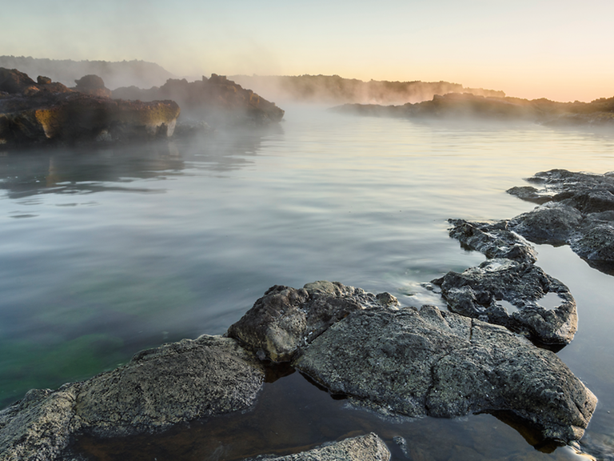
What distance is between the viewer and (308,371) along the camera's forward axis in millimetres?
3498

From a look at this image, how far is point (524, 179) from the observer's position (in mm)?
12788

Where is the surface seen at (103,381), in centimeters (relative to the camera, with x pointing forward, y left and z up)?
(335, 134, -102)

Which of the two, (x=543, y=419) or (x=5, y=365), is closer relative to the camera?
(x=543, y=419)

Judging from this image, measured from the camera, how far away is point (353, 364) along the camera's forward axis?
3.37 m

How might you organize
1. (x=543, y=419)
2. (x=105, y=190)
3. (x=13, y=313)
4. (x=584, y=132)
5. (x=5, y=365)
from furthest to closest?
(x=584, y=132)
(x=105, y=190)
(x=13, y=313)
(x=5, y=365)
(x=543, y=419)

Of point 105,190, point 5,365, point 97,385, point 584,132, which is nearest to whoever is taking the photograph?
point 97,385

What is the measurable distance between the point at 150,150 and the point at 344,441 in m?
21.1

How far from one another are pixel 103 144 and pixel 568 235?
2250 cm

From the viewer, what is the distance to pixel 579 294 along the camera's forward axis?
4.77m

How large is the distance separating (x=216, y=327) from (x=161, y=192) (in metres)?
7.77

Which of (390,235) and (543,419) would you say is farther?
(390,235)

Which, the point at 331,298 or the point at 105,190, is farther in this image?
the point at 105,190

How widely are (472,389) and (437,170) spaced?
40.8 feet

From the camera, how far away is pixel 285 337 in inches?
148

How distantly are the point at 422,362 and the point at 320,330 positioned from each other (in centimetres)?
101

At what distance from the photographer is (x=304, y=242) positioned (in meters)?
7.19

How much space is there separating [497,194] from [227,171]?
8.39 metres

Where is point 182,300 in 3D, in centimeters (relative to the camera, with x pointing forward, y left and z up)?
(526, 130, -76)

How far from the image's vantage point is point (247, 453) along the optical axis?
2744 millimetres

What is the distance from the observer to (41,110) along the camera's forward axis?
71.6ft

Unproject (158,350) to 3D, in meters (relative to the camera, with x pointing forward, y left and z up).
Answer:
(3.75, 1.10, -0.92)

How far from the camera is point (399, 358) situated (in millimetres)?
3260
